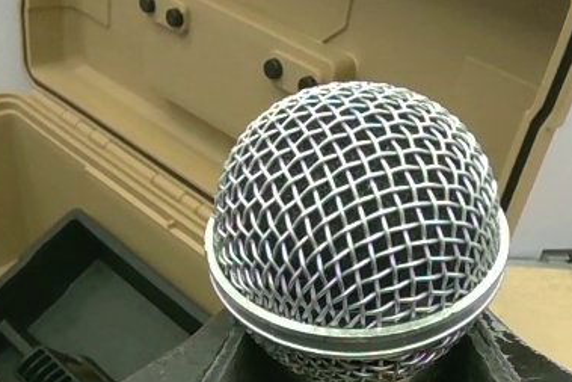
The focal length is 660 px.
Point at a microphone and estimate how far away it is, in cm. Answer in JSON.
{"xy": [359, 227], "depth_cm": 9.7}
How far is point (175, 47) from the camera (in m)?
0.454
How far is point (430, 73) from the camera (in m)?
0.361
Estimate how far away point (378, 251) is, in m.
0.097
